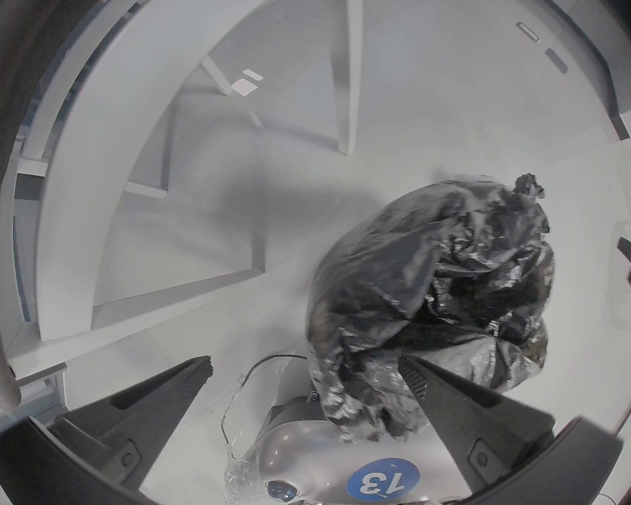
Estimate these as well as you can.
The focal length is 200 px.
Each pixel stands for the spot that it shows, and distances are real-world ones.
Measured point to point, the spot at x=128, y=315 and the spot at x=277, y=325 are 34 cm apart.
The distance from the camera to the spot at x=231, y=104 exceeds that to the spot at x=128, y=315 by 30 cm.
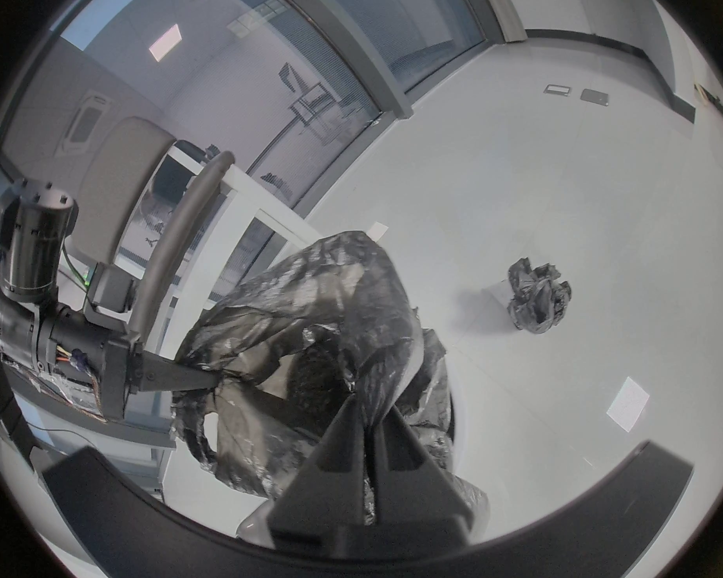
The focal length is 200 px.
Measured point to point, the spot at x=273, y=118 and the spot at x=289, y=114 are 7 cm apart.
